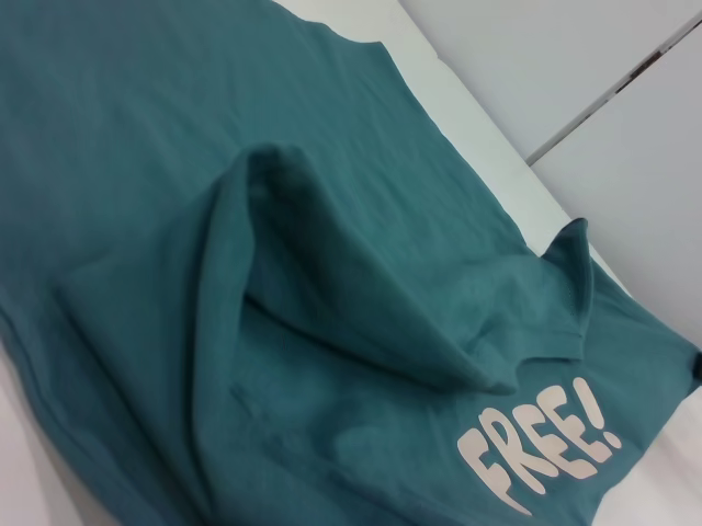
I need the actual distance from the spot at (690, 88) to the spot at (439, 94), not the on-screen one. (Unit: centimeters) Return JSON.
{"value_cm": 30}
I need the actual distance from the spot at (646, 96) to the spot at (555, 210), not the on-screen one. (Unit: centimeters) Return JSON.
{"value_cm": 18}
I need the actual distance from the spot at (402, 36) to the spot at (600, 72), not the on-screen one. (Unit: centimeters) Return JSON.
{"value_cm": 26}
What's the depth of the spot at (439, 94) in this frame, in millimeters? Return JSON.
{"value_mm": 788}
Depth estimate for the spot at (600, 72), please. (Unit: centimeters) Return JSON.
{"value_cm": 85}
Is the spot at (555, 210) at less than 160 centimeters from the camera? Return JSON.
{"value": true}
